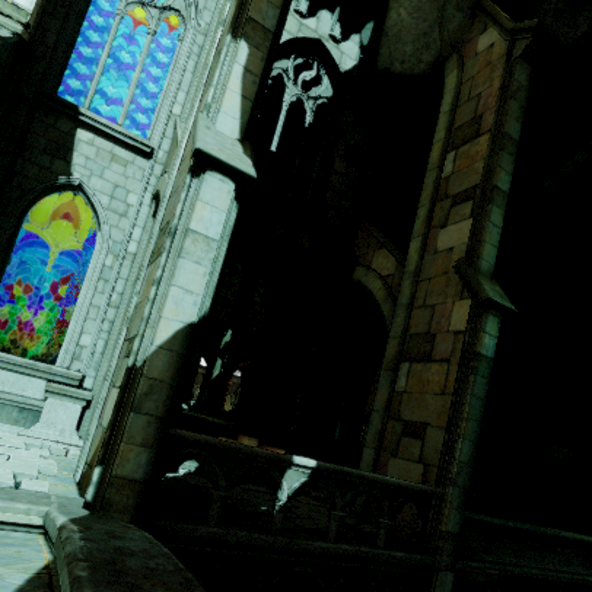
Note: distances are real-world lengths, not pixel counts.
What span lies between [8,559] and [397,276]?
1011cm

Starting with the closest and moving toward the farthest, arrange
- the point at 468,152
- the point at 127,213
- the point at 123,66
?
the point at 468,152 < the point at 127,213 < the point at 123,66

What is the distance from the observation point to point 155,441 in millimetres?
5932

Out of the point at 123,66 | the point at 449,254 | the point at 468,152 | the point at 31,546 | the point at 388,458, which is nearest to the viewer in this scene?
the point at 31,546

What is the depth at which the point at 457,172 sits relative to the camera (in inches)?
449

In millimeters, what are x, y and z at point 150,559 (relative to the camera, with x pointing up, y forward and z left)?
(-1879, 3109, 1031)

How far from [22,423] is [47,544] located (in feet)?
20.9

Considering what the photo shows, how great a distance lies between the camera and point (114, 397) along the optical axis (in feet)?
22.4

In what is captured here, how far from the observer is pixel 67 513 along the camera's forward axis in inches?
195

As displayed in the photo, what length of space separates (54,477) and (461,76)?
1289 cm

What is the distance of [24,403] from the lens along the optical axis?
10054 millimetres

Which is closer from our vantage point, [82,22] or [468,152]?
[468,152]

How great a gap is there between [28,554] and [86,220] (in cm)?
1763

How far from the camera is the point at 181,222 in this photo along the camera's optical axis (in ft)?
22.0

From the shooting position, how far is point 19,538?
15.7 feet

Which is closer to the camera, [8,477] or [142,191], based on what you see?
[8,477]

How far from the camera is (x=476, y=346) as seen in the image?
8940 mm

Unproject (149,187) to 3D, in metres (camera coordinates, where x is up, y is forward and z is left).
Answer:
(2.66, 12.52, 3.73)

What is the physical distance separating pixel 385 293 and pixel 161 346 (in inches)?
286

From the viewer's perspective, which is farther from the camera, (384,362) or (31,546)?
(384,362)

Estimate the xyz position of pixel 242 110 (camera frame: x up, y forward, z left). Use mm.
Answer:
(2800, 7716, 812)

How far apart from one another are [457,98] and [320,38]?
5.17m

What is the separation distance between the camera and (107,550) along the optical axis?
3.11 metres
